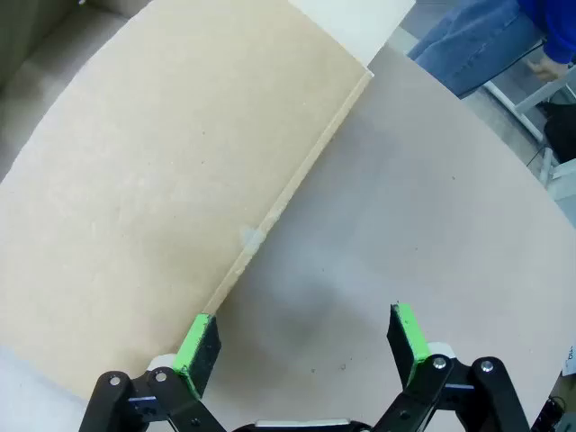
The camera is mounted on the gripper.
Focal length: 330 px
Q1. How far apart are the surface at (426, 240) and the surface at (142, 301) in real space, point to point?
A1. 24.4 cm

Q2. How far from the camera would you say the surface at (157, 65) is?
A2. 13.3 cm

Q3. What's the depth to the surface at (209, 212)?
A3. 14.5 cm

